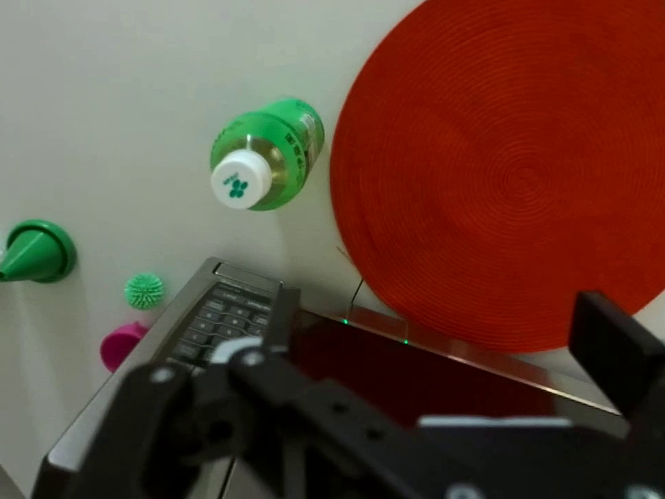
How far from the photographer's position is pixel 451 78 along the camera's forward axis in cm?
45.1

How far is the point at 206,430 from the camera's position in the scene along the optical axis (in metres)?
0.113

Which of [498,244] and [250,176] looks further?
[498,244]

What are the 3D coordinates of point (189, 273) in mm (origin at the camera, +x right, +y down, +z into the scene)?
(-149, 25, 534)

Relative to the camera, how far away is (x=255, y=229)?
1.683 feet

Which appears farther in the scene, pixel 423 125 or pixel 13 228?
pixel 13 228

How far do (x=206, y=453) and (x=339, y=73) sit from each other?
1.308 feet

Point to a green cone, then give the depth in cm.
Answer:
(39, 254), 50.7 cm

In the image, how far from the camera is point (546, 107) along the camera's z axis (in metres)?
0.454

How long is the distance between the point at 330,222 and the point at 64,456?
31.2cm

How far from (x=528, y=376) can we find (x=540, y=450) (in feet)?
1.492

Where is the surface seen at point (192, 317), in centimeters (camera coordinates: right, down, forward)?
(-10.8, 5.3, 39.7)

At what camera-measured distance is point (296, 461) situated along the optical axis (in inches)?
3.84

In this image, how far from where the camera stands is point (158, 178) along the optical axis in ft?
1.642

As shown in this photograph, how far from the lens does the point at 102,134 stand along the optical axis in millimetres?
488

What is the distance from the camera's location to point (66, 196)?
0.512 meters

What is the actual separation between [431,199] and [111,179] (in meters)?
0.313

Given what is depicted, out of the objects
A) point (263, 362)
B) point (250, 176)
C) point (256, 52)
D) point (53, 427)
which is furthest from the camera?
point (53, 427)
